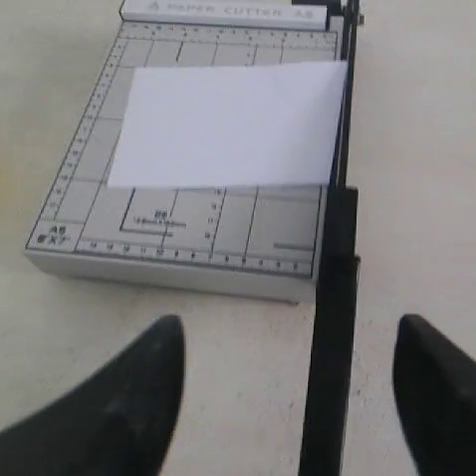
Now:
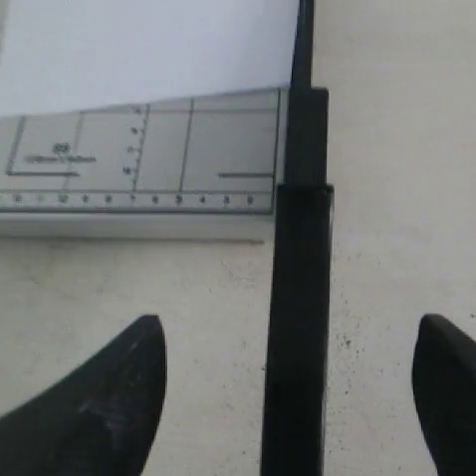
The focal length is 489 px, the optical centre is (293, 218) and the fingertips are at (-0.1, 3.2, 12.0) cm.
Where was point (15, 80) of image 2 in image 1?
[130, 162]
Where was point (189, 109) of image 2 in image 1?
[255, 194]
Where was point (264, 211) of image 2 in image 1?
[305, 275]
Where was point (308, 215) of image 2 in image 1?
[342, 274]
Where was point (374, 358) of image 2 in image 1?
[378, 407]
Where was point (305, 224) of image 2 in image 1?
[340, 280]
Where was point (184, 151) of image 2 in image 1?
[250, 226]
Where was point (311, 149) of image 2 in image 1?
[345, 229]
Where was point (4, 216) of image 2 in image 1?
[116, 261]
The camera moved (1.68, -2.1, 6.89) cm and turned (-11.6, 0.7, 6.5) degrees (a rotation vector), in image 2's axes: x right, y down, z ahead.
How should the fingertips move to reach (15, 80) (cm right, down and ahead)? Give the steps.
Same point in image 1: (130, 162)
Lens distortion: small
Without the rotation = (130, 162) rotated by (11.6, -0.7, -6.5) degrees = (105, 78)
Shift in x = 105 − 15 = 90 px
Pixels from centre = 105 − 293 = -188 px
Depth = (focal length × move right − pixels from centre × move ahead) ÷ shift = (489 × 1.68 − (-188) × 6.89) ÷ 90 = (821.52 − (-1295.32)) ÷ 90 = 2116.84 ÷ 90 = 23.5 cm
Right of the camera ≈ -13.1 cm
Down from the camera ≈ -6.6 cm
From the fingertips = (right, down, depth) − fingertips = (-13.1, -6.6, 23.5) − (-0.1, 3.2, 12.0) = (-13.0, -9.8, 11.5) cm
Would the fingertips close on that exact spot? no
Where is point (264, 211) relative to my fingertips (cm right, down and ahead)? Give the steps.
Same point in image 1: (305, 275)
Lens distortion: small
Without the rotation = (305, 275) rotated by (11.6, -0.7, -6.5) degrees = (300, 174)
Shift in y = 174 − 211 = -37 px
Pixels from centre = 174 − 218 = -44 px
Depth = (focal length × move down − pixels from centre × move ahead) ÷ shift = (489 × (-2.1) − (-44) × 6.89) ÷ (-37) = (-1026.9 − (-303.16)) ÷ (-37) = -723.74 ÷ (-37) = 19.6 cm
Right of the camera = (x − centre x) × depth ÷ focal length = (264 − 293) × 19.6 ÷ 489 = -1.2 cm
Down from the camera = (y − centre y) × depth ÷ focal length = (211 − 218) × 19.6 ÷ 489 = -0.3 cm
From the fingertips = (right, down, depth) − fingertips = (-1.2, -0.3, 19.6) − (-0.1, 3.2, 12.0) = (-1.1, -3.5, 7.6) cm
Would the fingertips close on that exact spot? no
